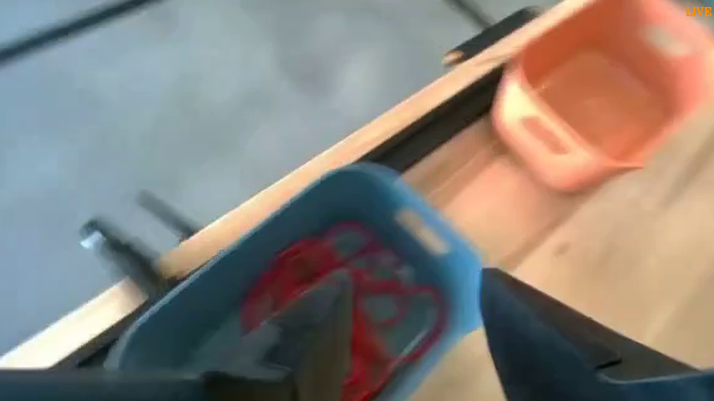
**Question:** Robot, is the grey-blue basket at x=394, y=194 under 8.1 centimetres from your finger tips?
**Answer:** no

